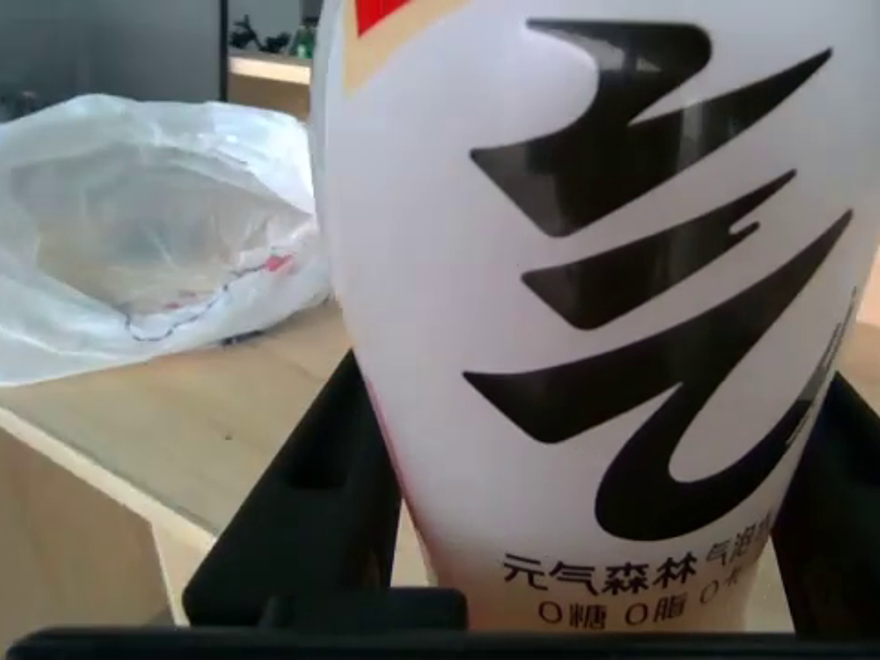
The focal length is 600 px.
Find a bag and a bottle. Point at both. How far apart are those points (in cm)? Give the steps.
Bag: pixel (136, 253), depth ≈ 53.2 cm
Bottle: pixel (580, 246), depth ≈ 5.7 cm
Offset across the image ≈ 36.5 cm
Depth offset = 53.2 − 5.7 = 47.5 cm
Straight-line distance = √(offset across the image² + depth offset²) = √(36.5² + 47.5²) = 59.9 cm
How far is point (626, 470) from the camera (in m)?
0.069
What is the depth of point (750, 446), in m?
0.072
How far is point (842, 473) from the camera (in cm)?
8.0
